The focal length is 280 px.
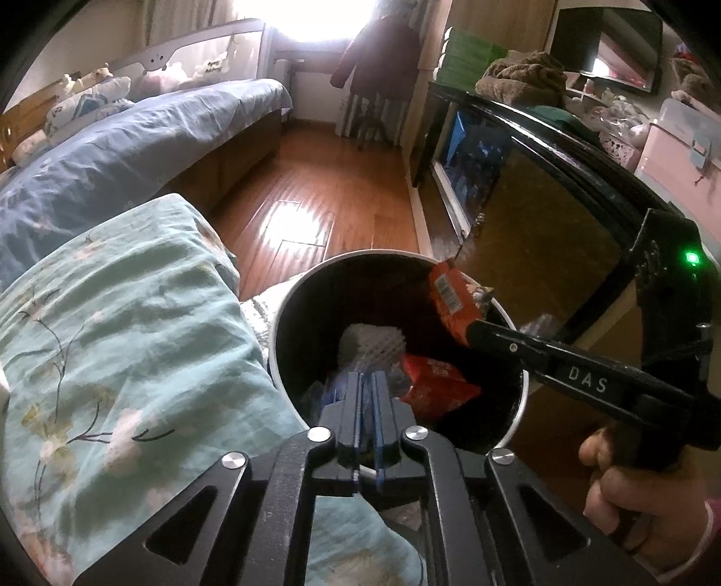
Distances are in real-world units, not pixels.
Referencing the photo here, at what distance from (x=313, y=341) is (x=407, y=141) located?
1925 mm

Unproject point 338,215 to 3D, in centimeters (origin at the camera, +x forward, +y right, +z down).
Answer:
(115.4, -11.5, -40.3)

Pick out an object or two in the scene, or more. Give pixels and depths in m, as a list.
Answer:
- bin (288, 310): 0.201 m

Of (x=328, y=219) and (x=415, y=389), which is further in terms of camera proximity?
(x=328, y=219)

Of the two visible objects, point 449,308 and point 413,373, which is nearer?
point 449,308

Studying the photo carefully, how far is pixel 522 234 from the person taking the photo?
1.259 ft

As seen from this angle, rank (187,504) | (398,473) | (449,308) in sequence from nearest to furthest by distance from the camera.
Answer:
1. (187,504)
2. (398,473)
3. (449,308)

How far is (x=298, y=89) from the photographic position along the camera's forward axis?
5.817 ft

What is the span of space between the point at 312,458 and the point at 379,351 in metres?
0.19

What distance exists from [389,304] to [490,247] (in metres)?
0.32

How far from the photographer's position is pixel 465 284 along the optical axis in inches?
7.71

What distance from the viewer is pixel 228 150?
0.90m

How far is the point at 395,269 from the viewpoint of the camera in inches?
10.51

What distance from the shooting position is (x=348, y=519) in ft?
0.34

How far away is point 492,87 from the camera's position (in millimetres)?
642

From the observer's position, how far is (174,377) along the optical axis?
0.13m

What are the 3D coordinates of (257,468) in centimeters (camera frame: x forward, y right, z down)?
(6.5, -3.1, 4.5)

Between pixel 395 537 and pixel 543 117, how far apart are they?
0.81m
